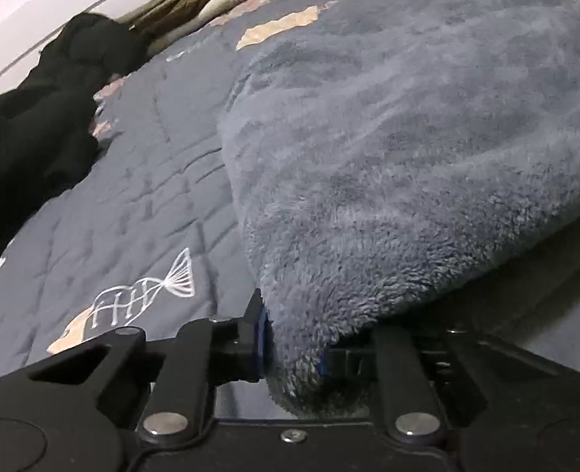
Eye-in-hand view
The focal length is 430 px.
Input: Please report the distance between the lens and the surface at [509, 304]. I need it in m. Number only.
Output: 0.149
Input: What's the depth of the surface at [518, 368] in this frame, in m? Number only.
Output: 0.079
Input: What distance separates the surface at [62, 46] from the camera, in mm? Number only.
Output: 1324
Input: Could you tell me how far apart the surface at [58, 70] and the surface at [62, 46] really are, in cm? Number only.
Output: 11.9
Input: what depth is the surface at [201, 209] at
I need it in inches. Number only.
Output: 14.0
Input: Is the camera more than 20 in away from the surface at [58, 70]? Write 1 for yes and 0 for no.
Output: 1
